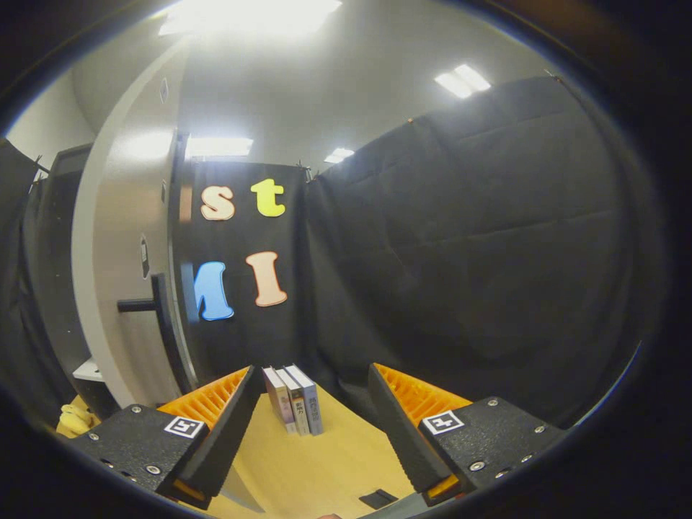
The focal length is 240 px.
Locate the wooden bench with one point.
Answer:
(310, 468)

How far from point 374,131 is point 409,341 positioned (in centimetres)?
252.0

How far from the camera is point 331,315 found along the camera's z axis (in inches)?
44.99

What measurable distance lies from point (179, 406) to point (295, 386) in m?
0.515

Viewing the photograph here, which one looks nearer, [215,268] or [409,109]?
[215,268]

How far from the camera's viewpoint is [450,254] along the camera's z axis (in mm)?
672

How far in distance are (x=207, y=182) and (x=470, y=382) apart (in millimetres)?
1574

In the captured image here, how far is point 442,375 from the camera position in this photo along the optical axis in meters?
0.662

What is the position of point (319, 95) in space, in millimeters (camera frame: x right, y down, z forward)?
(-169, -1706, 1628)

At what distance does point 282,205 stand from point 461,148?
1005 millimetres

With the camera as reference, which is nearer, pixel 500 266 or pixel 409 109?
pixel 500 266

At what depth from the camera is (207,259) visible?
1.005 metres

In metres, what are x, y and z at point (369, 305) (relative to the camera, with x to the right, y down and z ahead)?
(0.100, 0.220, 0.962)

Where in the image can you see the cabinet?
(126, 288)

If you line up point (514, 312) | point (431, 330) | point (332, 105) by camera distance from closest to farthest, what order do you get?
point (514, 312) → point (431, 330) → point (332, 105)

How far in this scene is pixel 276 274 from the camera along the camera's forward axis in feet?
3.834

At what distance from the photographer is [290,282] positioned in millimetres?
1195

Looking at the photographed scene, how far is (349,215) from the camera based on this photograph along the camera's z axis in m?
1.059

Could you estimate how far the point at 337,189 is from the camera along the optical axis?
1123 mm
